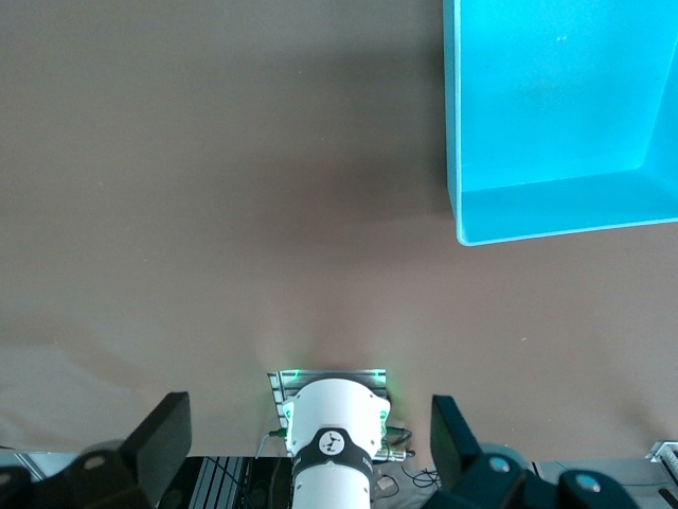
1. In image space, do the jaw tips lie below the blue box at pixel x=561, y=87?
Yes.
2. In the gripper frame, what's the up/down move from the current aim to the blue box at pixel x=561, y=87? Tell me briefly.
A correction of 8.0 inches up.
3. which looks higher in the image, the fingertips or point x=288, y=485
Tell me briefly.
In the image, the fingertips appear higher than point x=288, y=485.
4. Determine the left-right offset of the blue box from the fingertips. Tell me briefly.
9.4 inches right, approximately.
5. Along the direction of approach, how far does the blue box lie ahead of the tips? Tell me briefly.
Around 10.9 inches forward.
